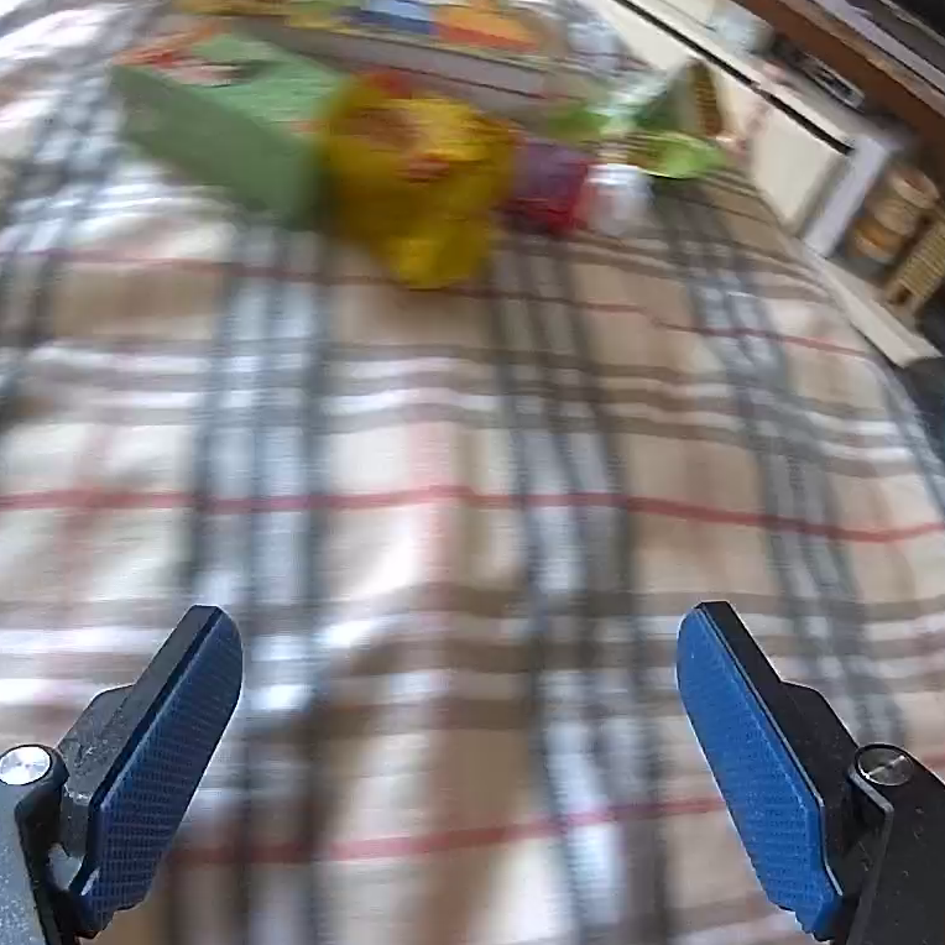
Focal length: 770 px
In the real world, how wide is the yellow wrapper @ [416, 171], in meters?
0.054 m

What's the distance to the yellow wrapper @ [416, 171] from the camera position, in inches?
7.9 in

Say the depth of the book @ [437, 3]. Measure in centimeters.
31.9 cm

